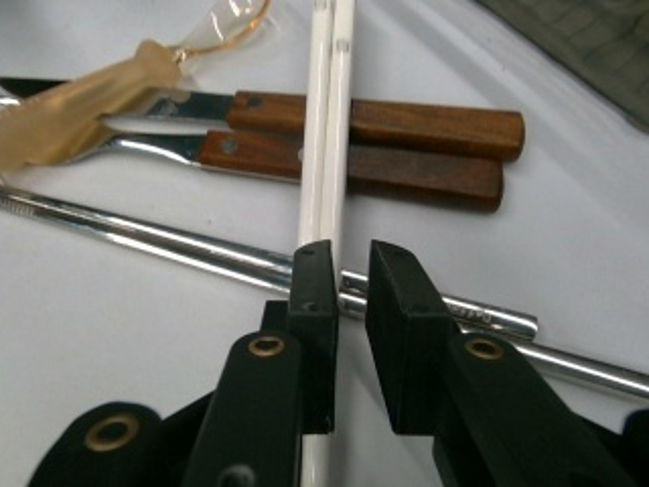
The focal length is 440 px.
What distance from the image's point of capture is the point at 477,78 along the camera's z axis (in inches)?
6.37

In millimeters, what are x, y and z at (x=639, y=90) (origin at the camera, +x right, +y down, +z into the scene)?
(103, -50, 148)

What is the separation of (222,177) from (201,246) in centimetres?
2.7

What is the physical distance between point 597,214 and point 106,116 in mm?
168

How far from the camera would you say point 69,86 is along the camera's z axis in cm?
15.2

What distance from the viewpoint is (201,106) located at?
0.157 m

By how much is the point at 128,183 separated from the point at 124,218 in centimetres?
1.4

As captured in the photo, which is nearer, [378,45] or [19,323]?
[19,323]

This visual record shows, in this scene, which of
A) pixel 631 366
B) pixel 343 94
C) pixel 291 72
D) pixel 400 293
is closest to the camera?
pixel 400 293

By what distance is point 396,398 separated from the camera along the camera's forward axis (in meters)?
0.075

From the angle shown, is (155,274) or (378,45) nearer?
(155,274)

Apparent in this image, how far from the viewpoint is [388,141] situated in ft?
0.467

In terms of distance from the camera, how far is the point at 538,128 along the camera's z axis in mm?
152

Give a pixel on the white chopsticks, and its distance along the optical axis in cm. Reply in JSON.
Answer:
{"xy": [329, 122], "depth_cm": 13.9}

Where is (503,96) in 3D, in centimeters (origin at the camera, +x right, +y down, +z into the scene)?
(6.3, -5.2, 15.8)

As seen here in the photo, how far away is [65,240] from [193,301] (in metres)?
0.053

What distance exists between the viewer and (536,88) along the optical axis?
0.158 metres

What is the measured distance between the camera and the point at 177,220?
0.482ft
